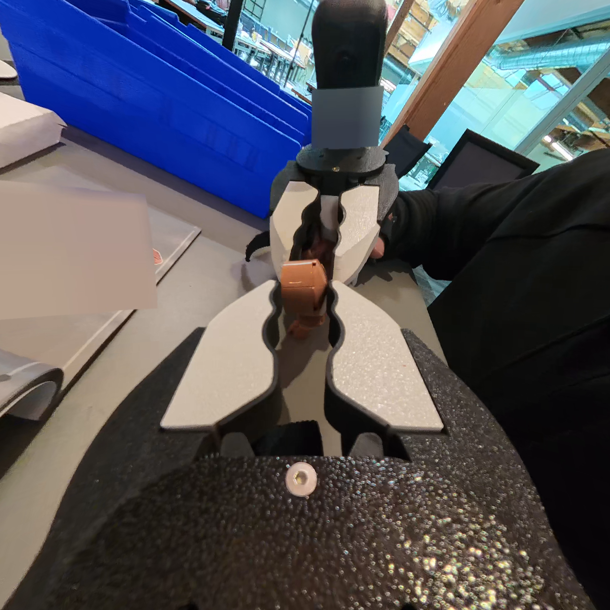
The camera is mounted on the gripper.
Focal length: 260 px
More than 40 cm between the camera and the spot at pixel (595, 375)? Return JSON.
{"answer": false}

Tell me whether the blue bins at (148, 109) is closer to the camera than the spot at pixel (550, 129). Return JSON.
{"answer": true}

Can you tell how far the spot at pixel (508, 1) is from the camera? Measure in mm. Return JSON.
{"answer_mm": 1120}

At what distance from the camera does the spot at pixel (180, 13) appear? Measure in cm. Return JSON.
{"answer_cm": 294.1}

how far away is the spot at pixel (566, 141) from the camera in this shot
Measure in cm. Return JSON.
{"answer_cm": 376.5}

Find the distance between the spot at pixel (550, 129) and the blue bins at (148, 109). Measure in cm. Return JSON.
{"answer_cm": 346.8}

